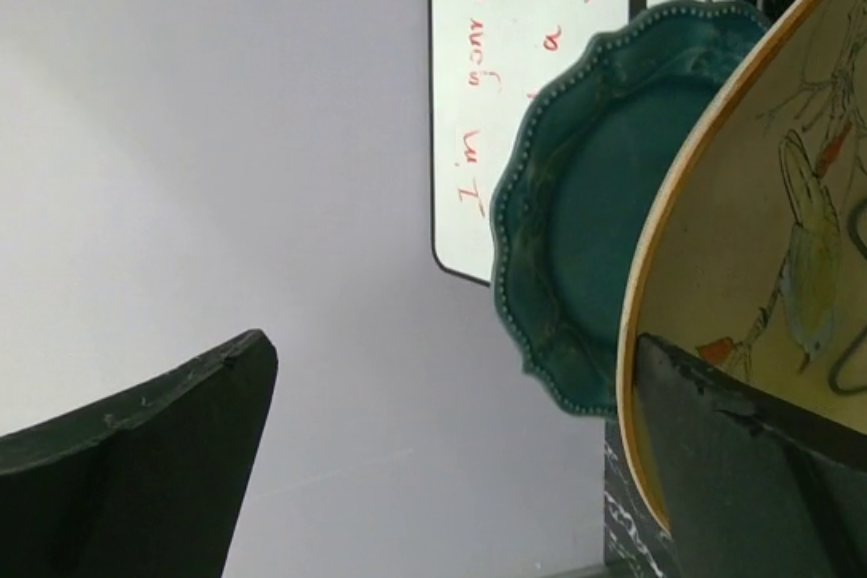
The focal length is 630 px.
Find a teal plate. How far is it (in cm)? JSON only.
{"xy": [602, 135], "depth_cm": 27.6}
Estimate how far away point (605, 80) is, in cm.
26.1
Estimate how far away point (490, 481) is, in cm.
73.5
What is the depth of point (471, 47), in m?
0.540
